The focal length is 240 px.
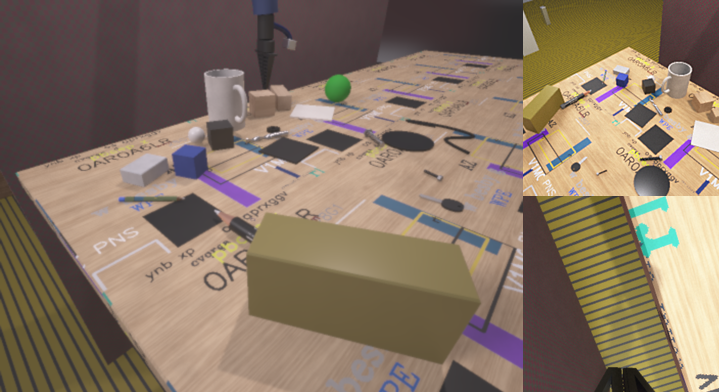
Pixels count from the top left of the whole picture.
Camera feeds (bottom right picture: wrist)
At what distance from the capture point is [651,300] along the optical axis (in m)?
1.086

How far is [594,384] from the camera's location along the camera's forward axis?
2.866ft

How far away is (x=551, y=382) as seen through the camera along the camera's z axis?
1.769 feet

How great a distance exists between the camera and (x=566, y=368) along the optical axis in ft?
2.156

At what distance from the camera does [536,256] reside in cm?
70.2
